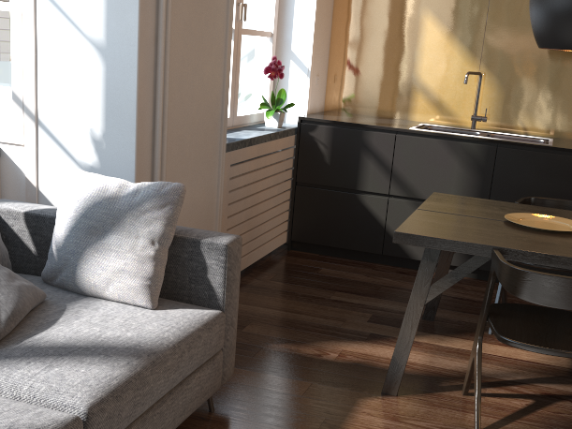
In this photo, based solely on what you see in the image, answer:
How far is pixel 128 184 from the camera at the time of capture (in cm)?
300

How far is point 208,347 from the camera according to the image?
9.25 ft

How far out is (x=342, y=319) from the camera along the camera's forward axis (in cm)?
423

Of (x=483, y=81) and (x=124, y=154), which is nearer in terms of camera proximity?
(x=124, y=154)

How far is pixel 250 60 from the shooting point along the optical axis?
59.5 feet

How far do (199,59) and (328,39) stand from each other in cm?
220

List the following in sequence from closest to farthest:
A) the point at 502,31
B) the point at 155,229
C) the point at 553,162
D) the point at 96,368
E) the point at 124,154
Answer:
the point at 96,368
the point at 155,229
the point at 124,154
the point at 553,162
the point at 502,31

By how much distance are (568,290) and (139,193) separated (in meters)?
1.52

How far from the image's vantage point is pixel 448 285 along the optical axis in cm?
325

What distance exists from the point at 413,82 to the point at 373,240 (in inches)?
47.6

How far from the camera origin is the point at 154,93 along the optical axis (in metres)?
3.51

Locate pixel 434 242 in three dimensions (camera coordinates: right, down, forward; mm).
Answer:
(574, 106, 3176)

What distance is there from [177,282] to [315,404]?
2.40 ft

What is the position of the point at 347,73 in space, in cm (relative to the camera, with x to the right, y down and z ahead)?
(44, -99, 598)

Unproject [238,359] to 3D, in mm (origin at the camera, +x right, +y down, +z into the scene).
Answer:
(-210, 632, 3591)

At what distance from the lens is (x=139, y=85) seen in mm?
3375

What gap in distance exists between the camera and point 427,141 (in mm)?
5180

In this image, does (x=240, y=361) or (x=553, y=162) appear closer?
(x=240, y=361)

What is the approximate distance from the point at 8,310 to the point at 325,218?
319cm

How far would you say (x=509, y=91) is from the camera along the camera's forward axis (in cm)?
565

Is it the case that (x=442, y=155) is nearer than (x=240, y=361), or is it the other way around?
(x=240, y=361)

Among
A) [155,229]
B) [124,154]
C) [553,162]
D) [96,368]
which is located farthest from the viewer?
[553,162]

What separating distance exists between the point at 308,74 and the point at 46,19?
7.91 ft
